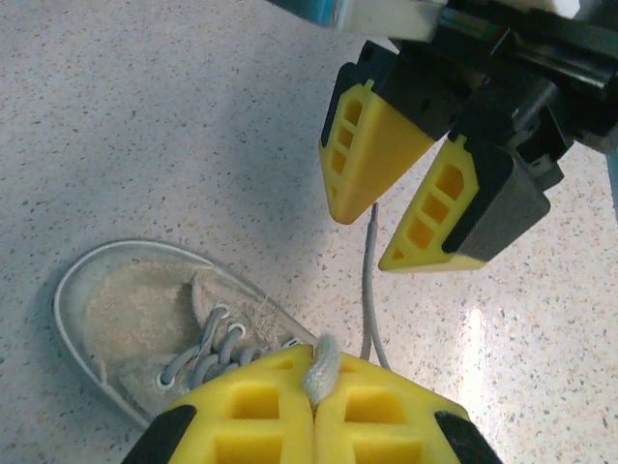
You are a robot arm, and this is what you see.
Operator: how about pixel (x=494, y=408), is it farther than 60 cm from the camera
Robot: No.
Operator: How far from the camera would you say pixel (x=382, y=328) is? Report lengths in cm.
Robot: 25.2
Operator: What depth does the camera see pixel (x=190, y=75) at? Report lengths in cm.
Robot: 34.7
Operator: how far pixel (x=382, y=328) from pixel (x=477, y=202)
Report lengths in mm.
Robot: 152
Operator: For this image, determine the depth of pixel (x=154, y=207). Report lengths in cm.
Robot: 27.7
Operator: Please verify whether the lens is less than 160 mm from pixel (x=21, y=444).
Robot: No.
